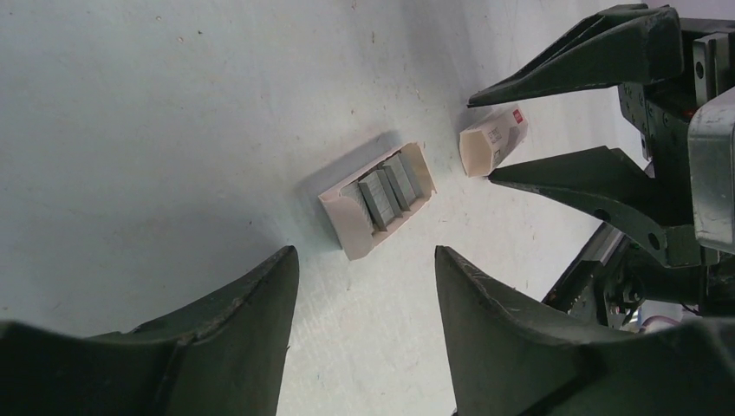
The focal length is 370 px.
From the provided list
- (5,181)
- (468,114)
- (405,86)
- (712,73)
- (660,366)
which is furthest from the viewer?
(468,114)

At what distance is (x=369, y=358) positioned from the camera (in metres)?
0.18

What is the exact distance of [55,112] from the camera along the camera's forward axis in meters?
0.10

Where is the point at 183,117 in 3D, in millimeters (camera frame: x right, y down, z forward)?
(-64, -31, 127)

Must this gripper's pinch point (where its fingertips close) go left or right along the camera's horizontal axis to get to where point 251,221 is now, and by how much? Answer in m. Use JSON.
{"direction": "left", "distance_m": 0.043}

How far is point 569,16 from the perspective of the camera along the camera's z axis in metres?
0.36

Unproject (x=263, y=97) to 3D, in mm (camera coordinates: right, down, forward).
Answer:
(-42, -44, 147)

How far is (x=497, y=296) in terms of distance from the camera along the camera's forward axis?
91 mm

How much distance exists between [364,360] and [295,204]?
3.28 inches

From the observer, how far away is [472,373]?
94mm

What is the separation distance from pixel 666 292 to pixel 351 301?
0.40 m

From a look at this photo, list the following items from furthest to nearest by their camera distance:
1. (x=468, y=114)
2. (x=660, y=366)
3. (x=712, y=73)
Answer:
1. (x=468, y=114)
2. (x=712, y=73)
3. (x=660, y=366)

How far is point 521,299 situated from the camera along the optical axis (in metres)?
0.09

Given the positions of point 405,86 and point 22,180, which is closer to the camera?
point 22,180

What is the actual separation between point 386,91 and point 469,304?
0.13m

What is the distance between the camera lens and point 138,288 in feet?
0.38

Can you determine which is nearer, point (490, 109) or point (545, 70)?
point (545, 70)

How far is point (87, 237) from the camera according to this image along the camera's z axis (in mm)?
108

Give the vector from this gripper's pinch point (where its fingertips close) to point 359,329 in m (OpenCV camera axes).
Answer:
(-0.003, 0.040, 0.028)

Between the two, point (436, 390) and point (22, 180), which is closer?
point (22, 180)

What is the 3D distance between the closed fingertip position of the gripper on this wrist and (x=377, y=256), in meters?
0.04

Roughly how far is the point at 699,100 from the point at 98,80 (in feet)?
0.68

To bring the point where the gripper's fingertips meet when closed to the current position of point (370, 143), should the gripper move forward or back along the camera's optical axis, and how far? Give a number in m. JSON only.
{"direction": "forward", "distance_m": 0.034}

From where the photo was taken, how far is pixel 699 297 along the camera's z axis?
0.38 meters

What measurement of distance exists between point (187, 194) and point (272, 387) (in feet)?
0.23

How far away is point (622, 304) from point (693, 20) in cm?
34.8

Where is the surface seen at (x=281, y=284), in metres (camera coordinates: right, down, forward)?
(-0.028, 0.024, 0.118)
